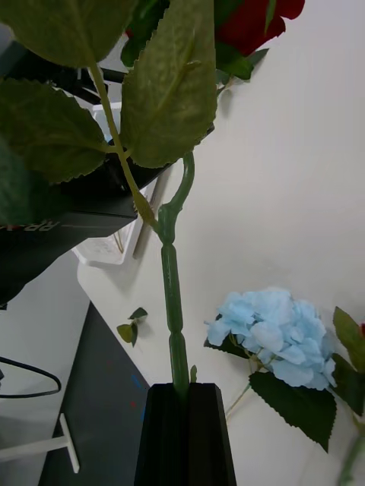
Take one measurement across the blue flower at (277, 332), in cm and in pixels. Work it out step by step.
Actual size ≈ 14.0 cm
Endpoints: (224, 304), (334, 362)
Apparent size = √((334 − 224)² + (362 − 304)²) = 124 px
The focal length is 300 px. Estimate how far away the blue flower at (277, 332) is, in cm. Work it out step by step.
Distance from the camera = focal length × actual size ÷ apparent size = 300 × 14.0 ÷ 124 = 33.9 cm
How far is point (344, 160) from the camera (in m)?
0.362
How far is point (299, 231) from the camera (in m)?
0.395
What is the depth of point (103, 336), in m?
2.486
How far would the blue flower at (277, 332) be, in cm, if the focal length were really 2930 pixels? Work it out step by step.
Distance from the camera = focal length × actual size ÷ apparent size = 2930 × 14.0 ÷ 124 = 330.8 cm
